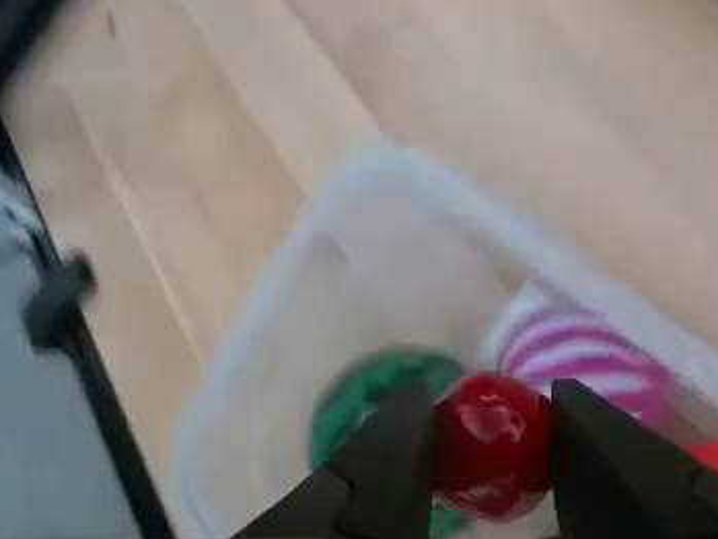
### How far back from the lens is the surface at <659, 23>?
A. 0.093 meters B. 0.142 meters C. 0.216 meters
C

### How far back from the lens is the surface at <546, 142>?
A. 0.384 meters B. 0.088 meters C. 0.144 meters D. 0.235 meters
D

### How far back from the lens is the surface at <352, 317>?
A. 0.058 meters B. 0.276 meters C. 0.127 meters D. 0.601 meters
B

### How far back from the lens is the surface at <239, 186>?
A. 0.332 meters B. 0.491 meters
A

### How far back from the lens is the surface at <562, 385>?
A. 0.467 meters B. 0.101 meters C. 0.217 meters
B

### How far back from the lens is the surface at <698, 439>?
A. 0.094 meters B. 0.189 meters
B

